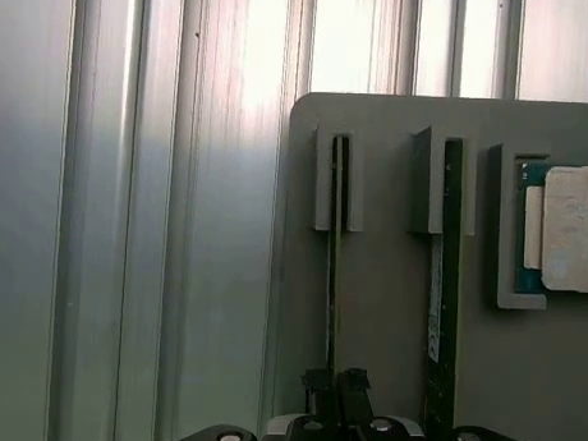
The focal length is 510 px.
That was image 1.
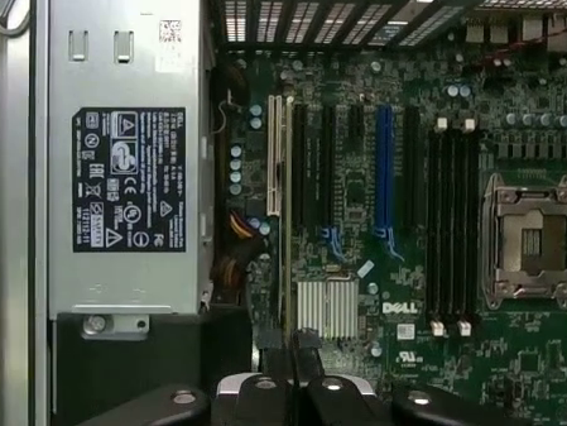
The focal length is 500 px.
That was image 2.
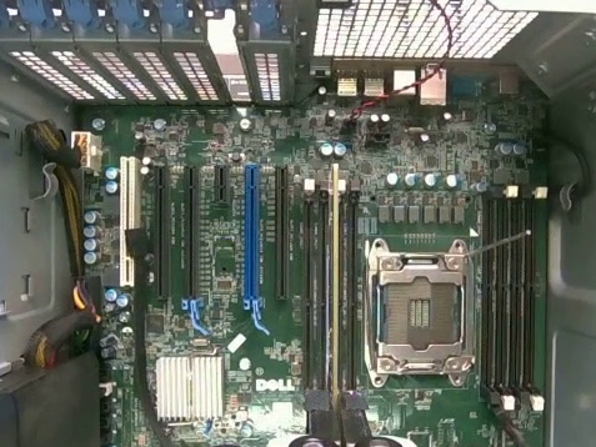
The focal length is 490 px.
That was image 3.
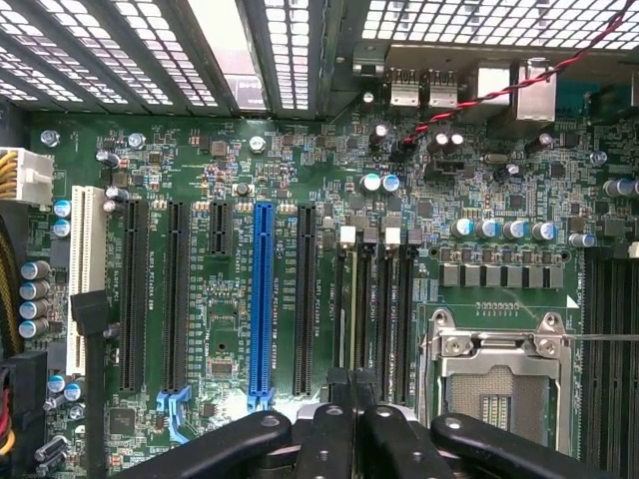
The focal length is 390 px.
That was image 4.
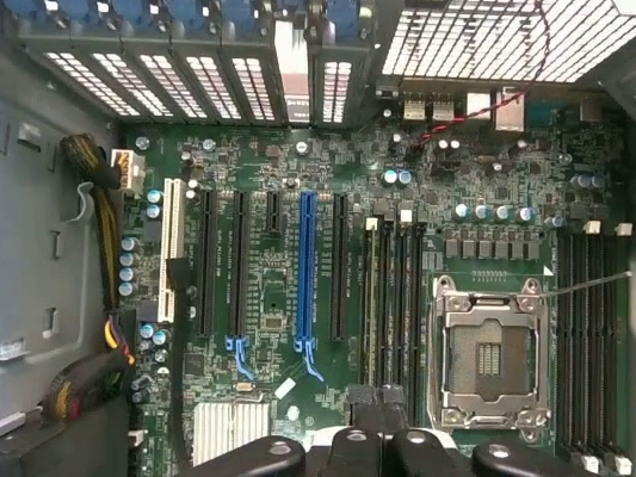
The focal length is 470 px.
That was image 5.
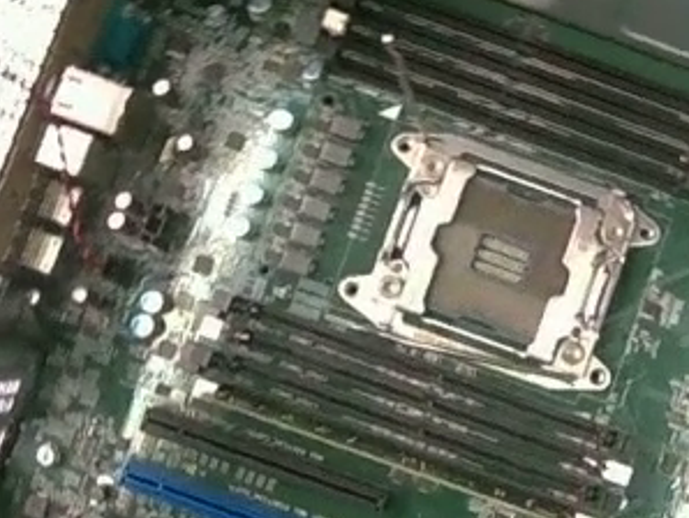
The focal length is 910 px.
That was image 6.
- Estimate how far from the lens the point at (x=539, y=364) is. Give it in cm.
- about 32.0 cm
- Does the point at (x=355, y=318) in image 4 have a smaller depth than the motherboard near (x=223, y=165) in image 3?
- yes
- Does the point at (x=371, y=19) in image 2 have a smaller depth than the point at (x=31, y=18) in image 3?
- no
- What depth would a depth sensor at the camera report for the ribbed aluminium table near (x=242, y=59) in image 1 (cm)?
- about 18.9 cm
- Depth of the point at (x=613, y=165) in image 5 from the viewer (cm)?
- about 29.9 cm
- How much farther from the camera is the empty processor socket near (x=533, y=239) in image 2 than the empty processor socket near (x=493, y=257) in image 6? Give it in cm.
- 5.7 cm
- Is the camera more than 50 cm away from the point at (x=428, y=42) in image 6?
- no
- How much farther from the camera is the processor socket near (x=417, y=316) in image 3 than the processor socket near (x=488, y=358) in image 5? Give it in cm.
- 5.0 cm
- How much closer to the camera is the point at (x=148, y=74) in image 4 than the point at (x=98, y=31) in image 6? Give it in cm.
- 18.9 cm
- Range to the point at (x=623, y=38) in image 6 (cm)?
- about 32.9 cm
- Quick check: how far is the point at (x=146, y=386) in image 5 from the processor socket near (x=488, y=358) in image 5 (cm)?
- about 21.1 cm
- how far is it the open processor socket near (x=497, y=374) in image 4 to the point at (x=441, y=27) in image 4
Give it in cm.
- about 15.7 cm
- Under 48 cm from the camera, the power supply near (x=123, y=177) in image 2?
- yes
